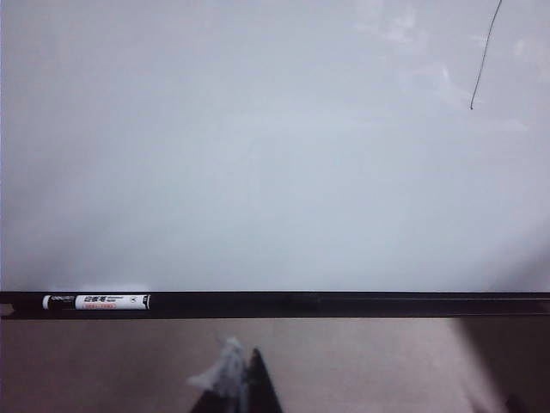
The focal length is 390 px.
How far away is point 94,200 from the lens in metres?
0.394

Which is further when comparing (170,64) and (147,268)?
(147,268)

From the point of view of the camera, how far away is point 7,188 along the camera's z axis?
1.257 ft

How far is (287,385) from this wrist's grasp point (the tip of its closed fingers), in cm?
117.1

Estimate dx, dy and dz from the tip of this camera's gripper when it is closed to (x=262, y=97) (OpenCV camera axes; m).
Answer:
(-0.009, -0.138, 0.260)

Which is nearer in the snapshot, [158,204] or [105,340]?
[158,204]

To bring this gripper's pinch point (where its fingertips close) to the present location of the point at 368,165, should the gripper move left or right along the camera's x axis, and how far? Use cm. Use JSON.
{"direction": "right", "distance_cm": 9.4}

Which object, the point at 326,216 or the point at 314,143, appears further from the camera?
the point at 326,216

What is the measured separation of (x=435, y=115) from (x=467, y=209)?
0.114 metres

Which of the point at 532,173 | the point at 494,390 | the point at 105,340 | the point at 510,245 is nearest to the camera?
the point at 532,173

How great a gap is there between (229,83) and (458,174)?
0.790 ft

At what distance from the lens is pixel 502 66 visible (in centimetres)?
34.6

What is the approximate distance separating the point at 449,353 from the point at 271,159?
116.8cm

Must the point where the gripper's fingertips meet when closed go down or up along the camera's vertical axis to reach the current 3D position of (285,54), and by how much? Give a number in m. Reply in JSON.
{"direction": "up", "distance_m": 0.170}

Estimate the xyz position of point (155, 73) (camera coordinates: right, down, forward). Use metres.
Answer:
(-0.110, -0.117, 0.343)

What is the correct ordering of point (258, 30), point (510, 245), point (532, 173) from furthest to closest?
point (510, 245), point (532, 173), point (258, 30)

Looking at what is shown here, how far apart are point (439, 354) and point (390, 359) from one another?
0.167 meters

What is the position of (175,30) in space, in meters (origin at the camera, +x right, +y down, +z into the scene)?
(-0.089, -0.148, 0.328)

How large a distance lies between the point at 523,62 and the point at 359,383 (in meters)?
1.041

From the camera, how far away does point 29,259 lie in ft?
1.381

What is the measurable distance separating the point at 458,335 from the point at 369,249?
1.106m

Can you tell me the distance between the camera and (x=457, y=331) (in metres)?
1.360

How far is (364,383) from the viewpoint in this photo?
115.9 centimetres

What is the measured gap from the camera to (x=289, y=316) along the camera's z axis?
0.454 m

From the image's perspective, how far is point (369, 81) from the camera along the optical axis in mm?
351

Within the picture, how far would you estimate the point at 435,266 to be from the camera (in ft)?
1.472

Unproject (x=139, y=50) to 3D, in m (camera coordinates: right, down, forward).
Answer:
(-0.121, -0.134, 0.334)
